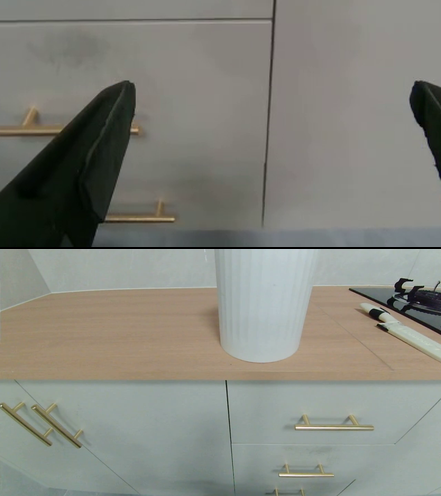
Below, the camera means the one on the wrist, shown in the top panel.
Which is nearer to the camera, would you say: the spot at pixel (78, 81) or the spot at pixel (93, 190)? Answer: spot at pixel (93, 190)
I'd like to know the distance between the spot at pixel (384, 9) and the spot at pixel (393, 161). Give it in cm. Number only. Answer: 28.5
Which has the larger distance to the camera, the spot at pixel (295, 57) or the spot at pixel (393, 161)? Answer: spot at pixel (393, 161)
